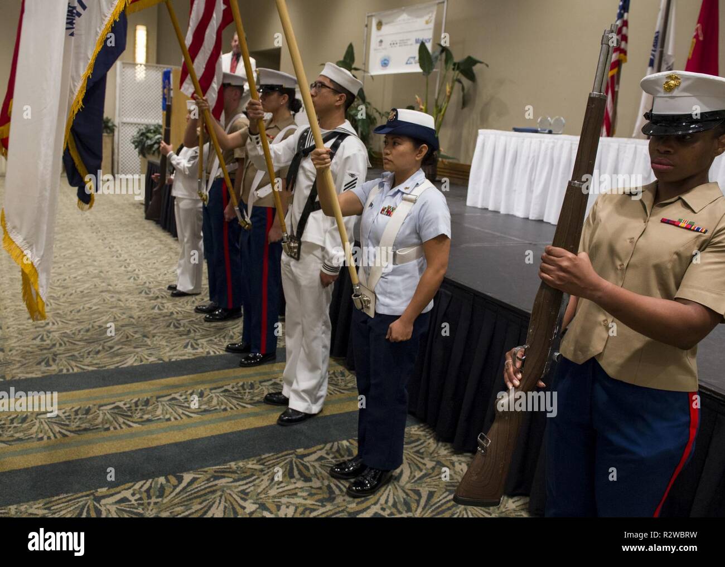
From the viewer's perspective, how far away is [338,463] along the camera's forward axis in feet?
7.77

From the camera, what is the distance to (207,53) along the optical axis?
3.05m

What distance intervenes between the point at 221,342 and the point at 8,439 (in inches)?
55.9

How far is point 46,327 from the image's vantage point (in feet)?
12.2

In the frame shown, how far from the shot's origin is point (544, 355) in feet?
3.99

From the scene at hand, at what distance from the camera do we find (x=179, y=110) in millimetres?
7406

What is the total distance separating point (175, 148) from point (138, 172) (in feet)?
16.3

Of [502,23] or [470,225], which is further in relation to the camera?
[502,23]

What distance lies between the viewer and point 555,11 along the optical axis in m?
6.51

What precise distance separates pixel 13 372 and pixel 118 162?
965 cm

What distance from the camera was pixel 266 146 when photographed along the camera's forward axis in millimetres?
2559

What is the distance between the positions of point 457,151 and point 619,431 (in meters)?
7.05

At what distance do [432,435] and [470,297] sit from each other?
664mm

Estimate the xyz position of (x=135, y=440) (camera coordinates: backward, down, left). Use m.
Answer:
(-2.45, 0.65, 0.94)

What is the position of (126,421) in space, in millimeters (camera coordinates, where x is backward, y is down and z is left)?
(-2605, 612, 1041)

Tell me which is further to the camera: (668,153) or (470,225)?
(470,225)

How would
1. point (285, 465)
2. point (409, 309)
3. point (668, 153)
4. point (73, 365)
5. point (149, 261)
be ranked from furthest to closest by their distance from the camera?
point (149, 261)
point (73, 365)
point (285, 465)
point (409, 309)
point (668, 153)

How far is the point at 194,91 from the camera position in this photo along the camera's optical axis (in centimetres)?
302

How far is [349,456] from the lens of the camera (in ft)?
8.03

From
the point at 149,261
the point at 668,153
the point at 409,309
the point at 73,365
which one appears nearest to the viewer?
the point at 668,153

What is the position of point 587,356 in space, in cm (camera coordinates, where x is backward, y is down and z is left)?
(-131, 16, -50)

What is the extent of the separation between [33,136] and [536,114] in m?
6.10

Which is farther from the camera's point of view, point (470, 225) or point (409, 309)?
point (470, 225)
